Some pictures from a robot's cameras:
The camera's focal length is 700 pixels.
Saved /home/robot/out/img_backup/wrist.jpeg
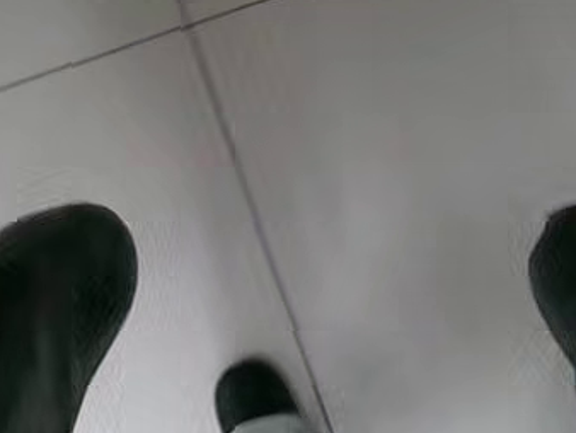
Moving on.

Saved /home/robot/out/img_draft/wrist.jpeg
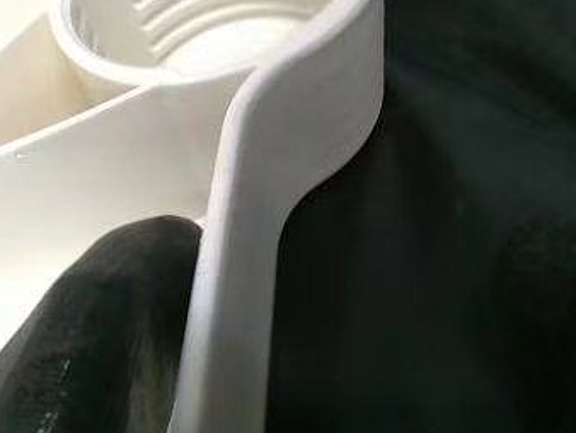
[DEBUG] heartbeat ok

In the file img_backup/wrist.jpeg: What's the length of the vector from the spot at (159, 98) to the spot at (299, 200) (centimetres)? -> 16.3 cm.
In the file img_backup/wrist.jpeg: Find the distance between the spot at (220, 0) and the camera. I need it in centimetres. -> 66.4 cm.
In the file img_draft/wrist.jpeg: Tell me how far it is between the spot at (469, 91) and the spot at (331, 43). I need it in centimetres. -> 3.4 cm.
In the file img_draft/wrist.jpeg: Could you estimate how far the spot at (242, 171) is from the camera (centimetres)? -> 9.1 cm.
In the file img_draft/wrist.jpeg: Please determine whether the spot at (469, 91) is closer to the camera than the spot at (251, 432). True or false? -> False.
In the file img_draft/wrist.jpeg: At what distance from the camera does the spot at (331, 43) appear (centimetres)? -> 10.4 cm.
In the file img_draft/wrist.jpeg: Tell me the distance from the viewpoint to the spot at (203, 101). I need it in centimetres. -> 10.5 cm.
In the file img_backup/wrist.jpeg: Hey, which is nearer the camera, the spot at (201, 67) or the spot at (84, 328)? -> The spot at (84, 328).
